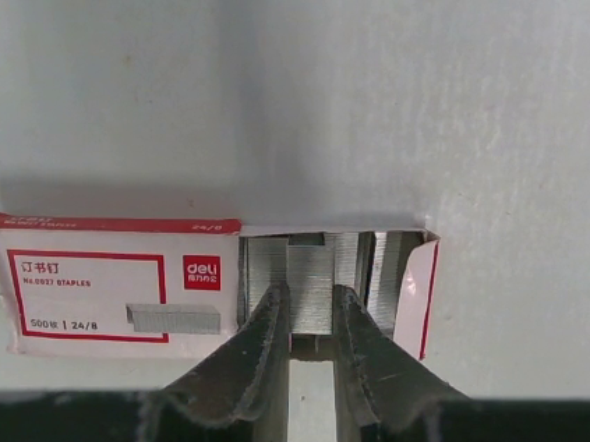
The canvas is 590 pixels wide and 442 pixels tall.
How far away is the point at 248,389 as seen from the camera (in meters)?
0.080

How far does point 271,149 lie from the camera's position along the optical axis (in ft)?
0.481

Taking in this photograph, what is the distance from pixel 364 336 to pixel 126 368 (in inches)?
3.81

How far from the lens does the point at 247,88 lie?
14.2 centimetres

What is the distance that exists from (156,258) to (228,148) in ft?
0.114

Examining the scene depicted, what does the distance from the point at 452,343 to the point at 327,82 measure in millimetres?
85

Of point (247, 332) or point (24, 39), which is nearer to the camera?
point (247, 332)

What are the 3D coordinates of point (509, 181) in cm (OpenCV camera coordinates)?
(5.8, -1.1, 14.6)

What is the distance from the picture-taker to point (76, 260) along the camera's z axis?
0.147 metres

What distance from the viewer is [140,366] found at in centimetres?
16.9

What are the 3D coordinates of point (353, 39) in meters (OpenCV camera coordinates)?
(0.015, -0.045, 0.137)

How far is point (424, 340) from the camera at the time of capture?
6.19 inches

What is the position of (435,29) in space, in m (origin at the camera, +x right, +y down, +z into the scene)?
(0.035, -0.047, 0.135)

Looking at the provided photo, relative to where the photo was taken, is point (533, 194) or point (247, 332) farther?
point (533, 194)

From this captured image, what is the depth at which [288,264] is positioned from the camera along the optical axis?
146 millimetres

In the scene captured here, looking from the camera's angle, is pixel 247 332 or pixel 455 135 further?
pixel 455 135

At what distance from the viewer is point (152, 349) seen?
154mm

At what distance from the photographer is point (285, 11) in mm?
136

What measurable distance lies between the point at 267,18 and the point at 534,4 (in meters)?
0.066

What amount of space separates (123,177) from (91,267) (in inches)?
1.00

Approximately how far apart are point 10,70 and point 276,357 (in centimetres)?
10.5
